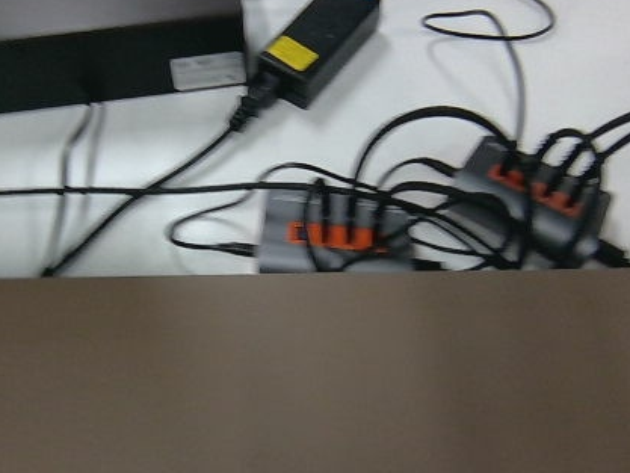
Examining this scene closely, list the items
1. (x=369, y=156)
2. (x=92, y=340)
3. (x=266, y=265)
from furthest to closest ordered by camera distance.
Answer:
(x=369, y=156), (x=266, y=265), (x=92, y=340)

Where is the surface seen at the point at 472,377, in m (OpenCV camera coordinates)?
(0.074, 0.067, 0.338)

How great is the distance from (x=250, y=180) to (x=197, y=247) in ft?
0.206

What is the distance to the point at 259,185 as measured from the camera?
0.445 meters

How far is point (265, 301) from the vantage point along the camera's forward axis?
0.344 m

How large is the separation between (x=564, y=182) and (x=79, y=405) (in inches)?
11.91

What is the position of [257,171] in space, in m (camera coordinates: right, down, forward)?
(-0.038, -0.043, 0.469)

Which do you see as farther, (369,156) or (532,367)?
(369,156)

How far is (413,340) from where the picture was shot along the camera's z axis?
1.128ft

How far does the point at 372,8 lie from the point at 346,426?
327 millimetres

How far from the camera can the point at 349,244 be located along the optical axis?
0.409m

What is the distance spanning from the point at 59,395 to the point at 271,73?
27.4cm

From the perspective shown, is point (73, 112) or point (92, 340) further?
point (73, 112)

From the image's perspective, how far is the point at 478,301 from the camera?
359 mm

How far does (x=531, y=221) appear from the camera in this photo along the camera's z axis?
409 millimetres

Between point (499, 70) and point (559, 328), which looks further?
point (499, 70)

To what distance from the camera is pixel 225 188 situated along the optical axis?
44.4 centimetres

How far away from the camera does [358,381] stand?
329mm

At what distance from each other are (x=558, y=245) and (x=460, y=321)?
10.3 centimetres

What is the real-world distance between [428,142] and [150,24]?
8.05 inches

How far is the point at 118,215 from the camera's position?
43.9 cm

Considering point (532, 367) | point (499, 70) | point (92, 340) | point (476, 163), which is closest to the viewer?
point (92, 340)

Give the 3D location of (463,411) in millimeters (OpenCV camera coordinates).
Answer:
(68, 81, 328)
